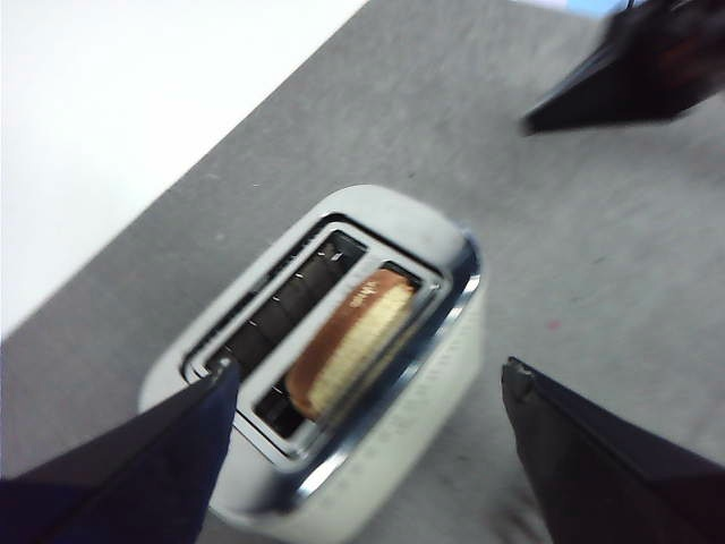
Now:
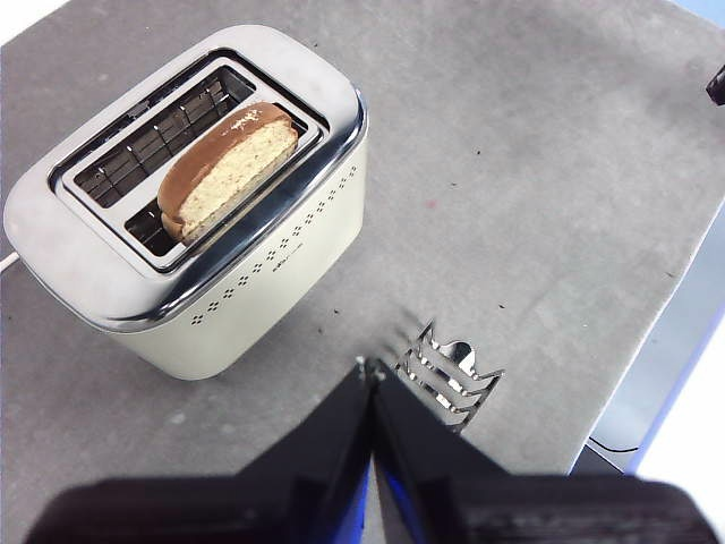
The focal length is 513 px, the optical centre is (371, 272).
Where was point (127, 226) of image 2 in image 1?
[256, 410]
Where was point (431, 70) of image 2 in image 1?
[530, 182]
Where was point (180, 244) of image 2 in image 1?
[307, 420]
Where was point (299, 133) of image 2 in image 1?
[415, 288]
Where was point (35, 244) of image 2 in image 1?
hidden
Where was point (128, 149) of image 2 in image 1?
[252, 323]
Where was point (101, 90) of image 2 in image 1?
[219, 248]
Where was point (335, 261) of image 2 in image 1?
[458, 398]
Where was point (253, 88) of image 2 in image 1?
[364, 248]
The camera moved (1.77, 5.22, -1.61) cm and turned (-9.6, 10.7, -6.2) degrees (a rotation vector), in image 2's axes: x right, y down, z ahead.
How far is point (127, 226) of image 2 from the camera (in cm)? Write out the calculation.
Match in image 1: (256, 410)
Lens distortion: small
Without the rotation = (256, 410) rotated by (9.6, -10.7, 6.2) degrees = (144, 308)
Shift in y = 308 - 226 = 82 px
Pixels from centre = 308 - 272 = 36 px
Depth = (focal length * move down - pixels from centre * move ahead) / shift = (513 * 5.22 - 36 * (-1.61)) / 82 = (2677.86 - (-57.96)) / 82 = 2735.82 / 82 = 33.4 cm
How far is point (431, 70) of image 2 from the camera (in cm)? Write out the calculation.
Match in image 1: (530, 182)
Lens distortion: small
Without the rotation = (530, 182) rotated by (9.6, -10.7, 6.2) degrees = (447, 108)
Shift in y = 108 - 70 = 38 px
Pixels from centre = 108 - 272 = -164 px
Depth = (focal length * move down - pixels from centre * move ahead) / shift = (513 * 5.22 - (-164) * (-1.61)) / 38 = (2677.86 - 264.04) / 38 = 2413.82 / 38 = 63.5 cm
